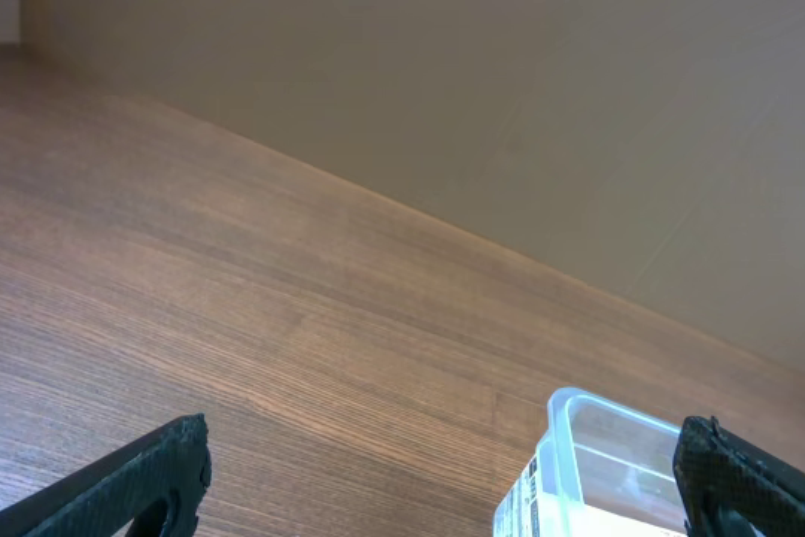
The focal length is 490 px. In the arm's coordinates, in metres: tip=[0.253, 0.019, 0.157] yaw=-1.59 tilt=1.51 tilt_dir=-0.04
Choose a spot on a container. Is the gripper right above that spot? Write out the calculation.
Container: pixel (595, 487)
Going straight down, the gripper lands: below the image
Error right in the image ≈ 0.153 m
Error up in the image ≈ 0.120 m
Image right, in the arm's axes = (cos(yaw), sin(yaw)) = (cos(-1.59), sin(-1.59)) = (-0.019, -1.000)
Image up, in the arm's axes = (-sin(yaw), cos(yaw)) = (1.000, -0.019)
Move = error right × image right + error up × image up = 0.153 × (-0.019, -1.000) + 0.120 × (1.000, -0.019) = (0.117, -0.155) m
Goal = tip + move = (0.253, 0.019) + (0.117, -0.155) = (0.370, -0.136) m
Distance to move = √(0.117² + (-0.155)²) = 0.194 m
Lined up (within 0.02 m)? 0.194 ≥ 0.02, so no
